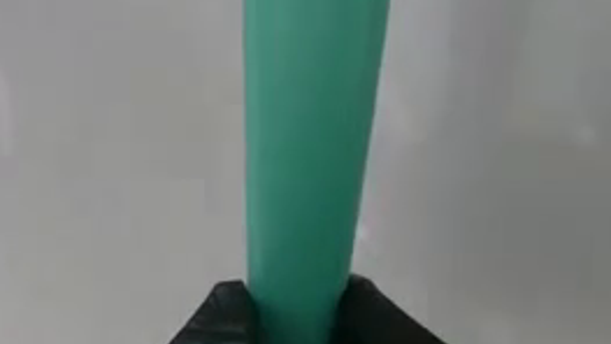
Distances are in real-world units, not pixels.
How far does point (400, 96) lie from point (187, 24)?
1.94 inches

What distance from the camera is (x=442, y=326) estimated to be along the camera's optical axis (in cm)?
14.8

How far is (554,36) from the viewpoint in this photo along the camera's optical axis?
0.449 feet

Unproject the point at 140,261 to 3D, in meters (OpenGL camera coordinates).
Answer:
(-0.039, -0.021, -0.172)

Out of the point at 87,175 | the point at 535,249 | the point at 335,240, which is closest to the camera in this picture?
the point at 335,240

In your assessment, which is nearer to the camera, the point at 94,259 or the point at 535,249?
the point at 535,249

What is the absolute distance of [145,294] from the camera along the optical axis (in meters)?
0.172

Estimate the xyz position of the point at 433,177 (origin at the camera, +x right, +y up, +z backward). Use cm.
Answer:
(2.3, -0.1, -14.6)

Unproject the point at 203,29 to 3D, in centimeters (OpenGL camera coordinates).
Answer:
(-2.2, 3.1, -16.1)

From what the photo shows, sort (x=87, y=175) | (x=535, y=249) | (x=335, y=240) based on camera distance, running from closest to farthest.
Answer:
(x=335, y=240) → (x=535, y=249) → (x=87, y=175)

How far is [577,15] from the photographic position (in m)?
0.135

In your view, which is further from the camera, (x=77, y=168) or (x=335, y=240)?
(x=77, y=168)

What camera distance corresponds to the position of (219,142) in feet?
0.531

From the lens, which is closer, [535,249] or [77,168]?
[535,249]

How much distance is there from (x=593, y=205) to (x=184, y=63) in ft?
0.280

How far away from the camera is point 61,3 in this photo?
6.84 inches

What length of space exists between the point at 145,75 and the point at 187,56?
0.038 ft

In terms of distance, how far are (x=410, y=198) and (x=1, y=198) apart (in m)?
0.105

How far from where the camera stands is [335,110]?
0.084 meters

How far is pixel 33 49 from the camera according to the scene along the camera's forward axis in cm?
17.8

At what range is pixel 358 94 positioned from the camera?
84 mm

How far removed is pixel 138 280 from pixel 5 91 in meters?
0.059

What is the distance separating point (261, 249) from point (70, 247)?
4.08 inches
